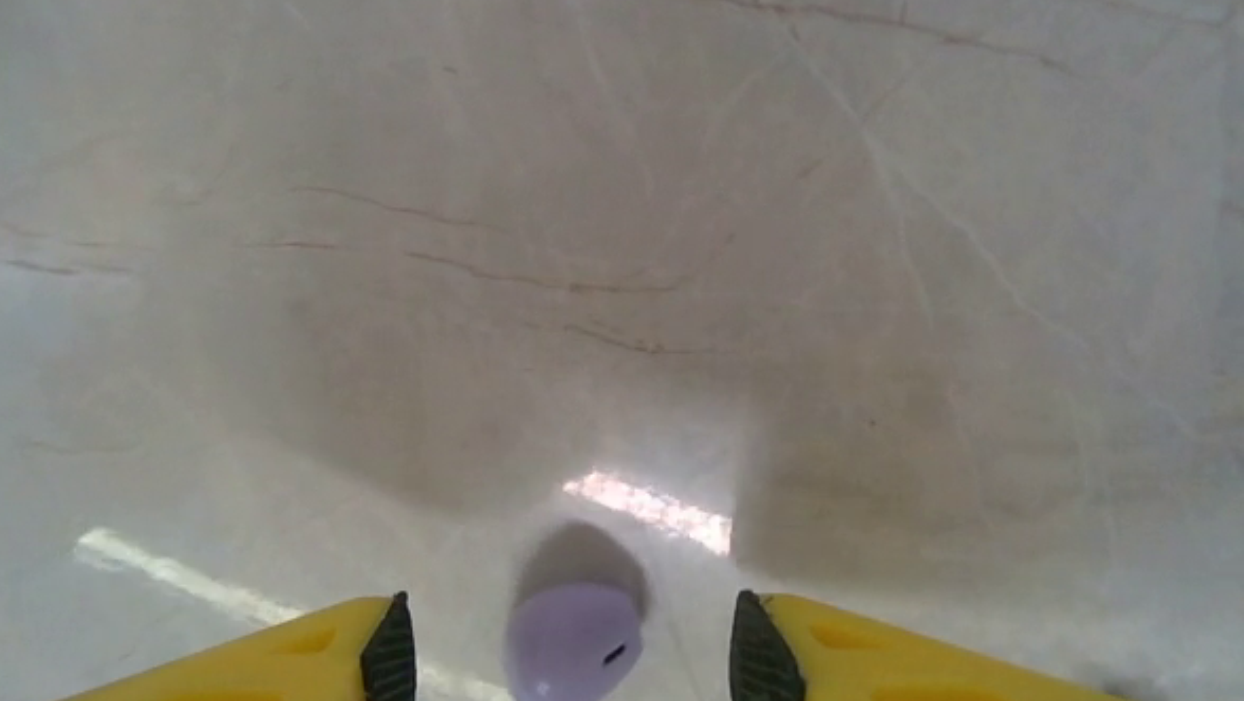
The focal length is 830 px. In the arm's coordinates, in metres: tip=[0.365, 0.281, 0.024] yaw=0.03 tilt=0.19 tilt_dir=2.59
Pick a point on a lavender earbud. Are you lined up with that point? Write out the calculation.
Lavender earbud: pixel (574, 638)
Going straight down, the gripper lands at: (582, 584)
Gap right in the image ≈ 0.000 m
Gap up in the image ≈ -0.005 m
Image right, in the arm's axes = (cos(yaw), sin(yaw)) = (cos(0.03), sin(0.03)) = (1.000, 0.030)
Image up, in the arm's axes = (-sin(yaw), cos(yaw)) = (-0.030, 1.000)
Move = gap right × image right + gap up × image up = 0.000 × (1.000, 0.030) + (-0.005) × (-0.030, 1.000) = (0.000, -0.005) m
Target = tip + move = (0.365, 0.281) + (0.000, -0.005) = (0.365, 0.276) m
Length of the move = √(0.000² + (-0.005)²) = 0.005 m
Lined up (within 0.02 m)? 0.005 < 0.02, so yes
